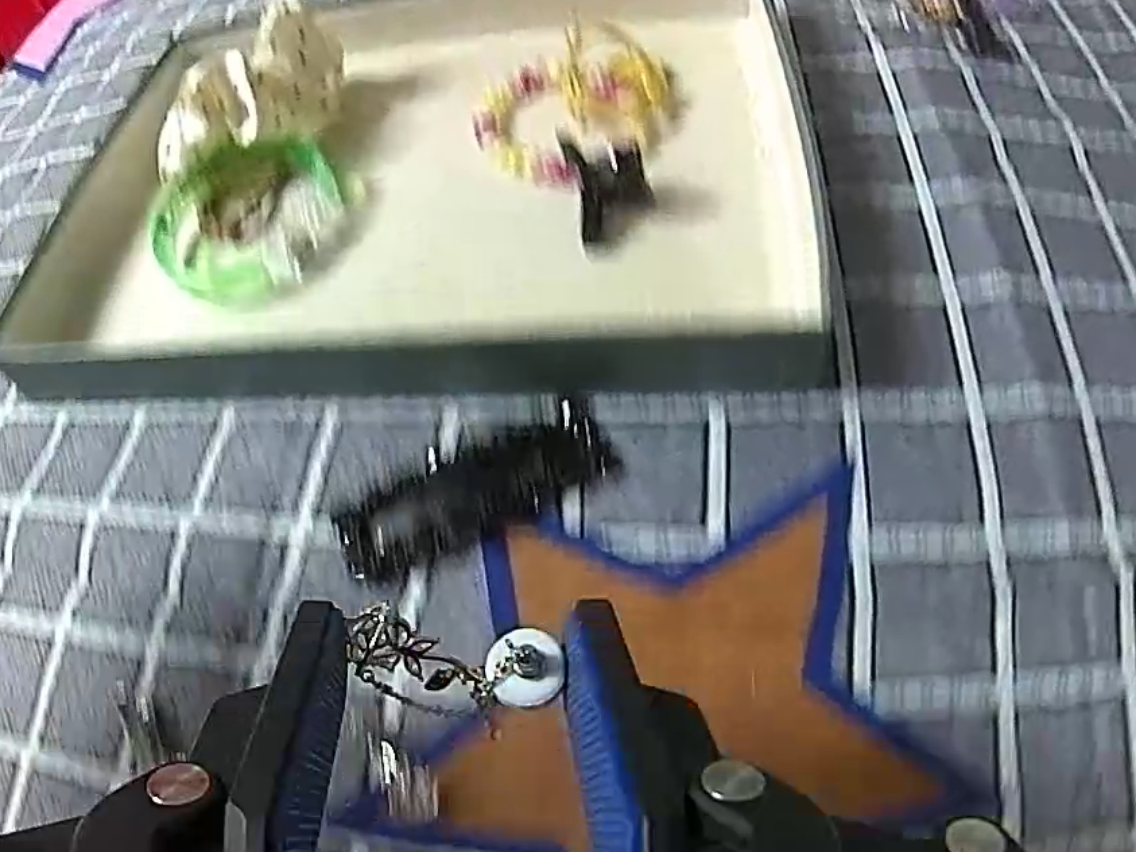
A gripper closing on the black beaded hair clip at (x=512, y=476) needs an opening of about 2.6 centimeters.
From the lens, the black beaded hair clip at (x=512, y=476) is about 22.9 centimeters away.
The overall length of the black beaded hair clip at (x=512, y=476) works out to 8.1 centimeters.
